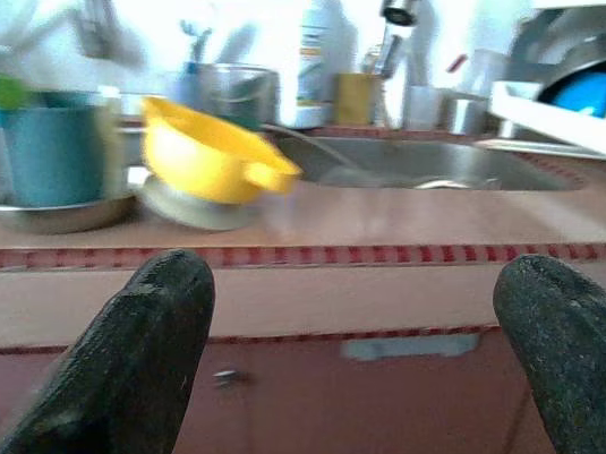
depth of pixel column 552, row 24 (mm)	786
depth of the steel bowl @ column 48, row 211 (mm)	333
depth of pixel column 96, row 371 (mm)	60
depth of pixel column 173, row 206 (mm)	360
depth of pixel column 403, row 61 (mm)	791
